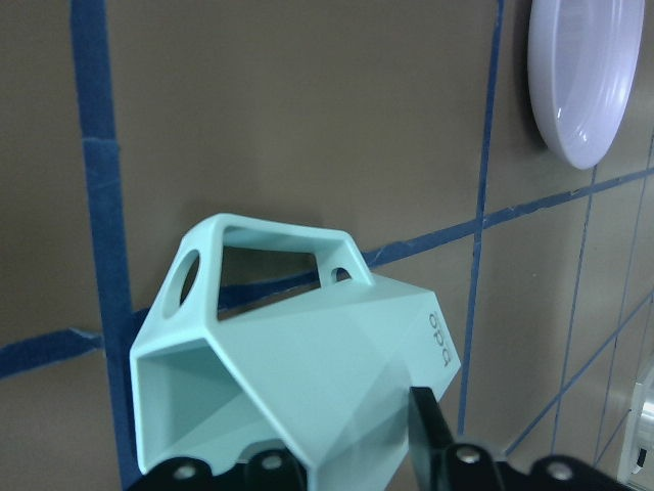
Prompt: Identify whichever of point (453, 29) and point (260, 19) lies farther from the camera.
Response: point (453, 29)

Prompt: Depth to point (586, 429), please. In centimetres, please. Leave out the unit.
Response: 69.1

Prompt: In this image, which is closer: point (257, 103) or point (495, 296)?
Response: point (257, 103)

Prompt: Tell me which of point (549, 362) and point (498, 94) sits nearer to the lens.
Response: point (498, 94)

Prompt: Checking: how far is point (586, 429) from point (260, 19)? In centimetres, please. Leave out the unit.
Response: 74.3

